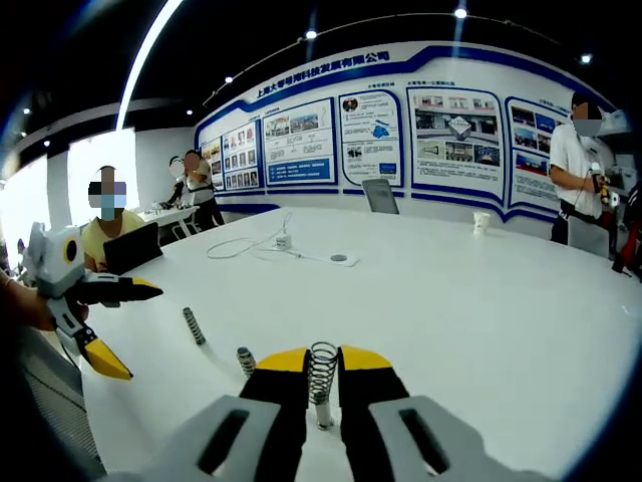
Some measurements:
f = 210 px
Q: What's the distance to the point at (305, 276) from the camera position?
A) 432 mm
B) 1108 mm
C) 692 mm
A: A
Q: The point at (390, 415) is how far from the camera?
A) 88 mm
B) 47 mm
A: B
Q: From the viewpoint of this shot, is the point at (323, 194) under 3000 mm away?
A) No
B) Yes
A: B
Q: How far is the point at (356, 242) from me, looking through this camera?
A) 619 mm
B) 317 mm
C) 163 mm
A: A
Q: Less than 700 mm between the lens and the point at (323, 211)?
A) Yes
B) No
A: B
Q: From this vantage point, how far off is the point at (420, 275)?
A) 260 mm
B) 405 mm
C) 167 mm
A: B
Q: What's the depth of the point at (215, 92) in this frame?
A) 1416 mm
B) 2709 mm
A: B
